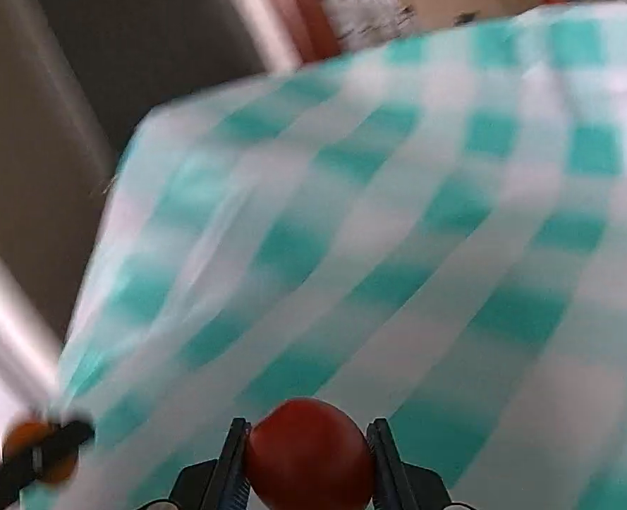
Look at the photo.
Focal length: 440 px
(1) Is the small dark-red round fruit at [307, 463] in excess of 240 mm from the lens? (yes/no)
Solution: No.
(2) Could you estimate how far pixel [553, 501] is from the camera? (Unit: millimeters) No need to be exact. Answer in a sentence.
Solution: The camera is 145 mm from pixel [553, 501].
(3) Tell me the distance from the camera to pixel [565, 420]. (Unit: millimeters) No need to be exact. Tell me briefly.
Solution: Maybe 177 mm.
(4) What's the camera's distance to pixel [511, 35]? (Unit: millimeters) No need to be exact. Answer in a sentence.
Solution: It's about 384 mm away.
(5) Which one is farther, camera-wise: pixel [326, 478] or pixel [57, 406]? Answer in a sentence.
Solution: Pixel [57, 406] is the farther one.
(6) Does pixel [562, 19] lie beyond 140 mm of the camera? (yes/no)
Solution: Yes.
